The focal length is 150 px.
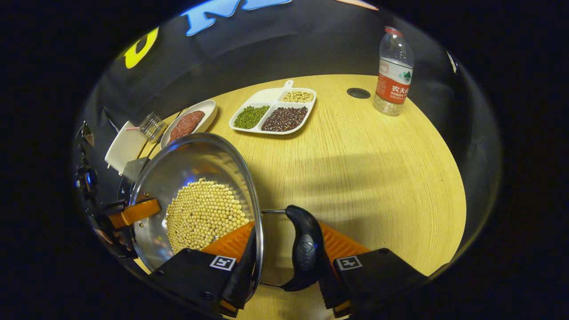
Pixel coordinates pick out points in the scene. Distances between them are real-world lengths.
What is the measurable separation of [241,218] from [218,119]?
0.290 meters

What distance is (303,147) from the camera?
20.2 cm

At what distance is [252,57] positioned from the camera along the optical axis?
306 mm

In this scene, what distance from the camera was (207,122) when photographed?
0.937ft

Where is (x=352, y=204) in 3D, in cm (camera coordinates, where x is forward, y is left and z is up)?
(14.0, -7.5, -5.2)

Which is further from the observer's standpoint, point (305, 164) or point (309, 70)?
point (309, 70)

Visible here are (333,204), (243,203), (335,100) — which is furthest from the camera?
(335,100)

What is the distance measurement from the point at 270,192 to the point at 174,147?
17.5 cm

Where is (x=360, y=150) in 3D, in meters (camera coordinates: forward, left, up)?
(0.177, -0.103, 0.020)

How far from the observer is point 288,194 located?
16.7cm

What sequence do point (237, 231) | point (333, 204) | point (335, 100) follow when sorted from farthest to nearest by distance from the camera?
1. point (335, 100)
2. point (333, 204)
3. point (237, 231)

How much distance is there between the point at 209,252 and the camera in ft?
0.234

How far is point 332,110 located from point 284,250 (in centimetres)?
26.1

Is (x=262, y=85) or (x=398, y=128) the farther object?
(x=262, y=85)

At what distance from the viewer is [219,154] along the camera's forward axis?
6.45 inches

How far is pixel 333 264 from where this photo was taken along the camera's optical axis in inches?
2.50

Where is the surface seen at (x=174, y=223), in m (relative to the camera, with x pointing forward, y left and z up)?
(0.170, 0.195, -0.119)

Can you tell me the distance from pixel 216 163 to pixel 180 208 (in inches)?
4.80

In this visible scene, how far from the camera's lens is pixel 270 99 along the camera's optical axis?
0.926ft

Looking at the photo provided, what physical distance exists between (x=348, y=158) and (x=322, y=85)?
252mm

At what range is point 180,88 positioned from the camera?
1.208 feet

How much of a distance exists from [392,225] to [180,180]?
1.066 feet

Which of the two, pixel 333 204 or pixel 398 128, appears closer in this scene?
pixel 333 204
